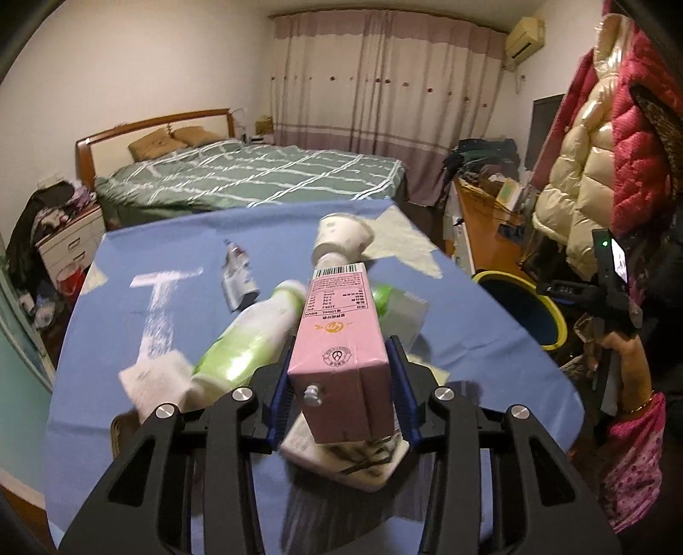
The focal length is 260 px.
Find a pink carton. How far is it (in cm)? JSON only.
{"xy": [340, 378], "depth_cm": 9.4}
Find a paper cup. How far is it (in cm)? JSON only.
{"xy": [345, 235], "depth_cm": 34.2}
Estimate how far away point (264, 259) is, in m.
0.37
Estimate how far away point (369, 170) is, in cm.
171.0
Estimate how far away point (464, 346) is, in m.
0.27
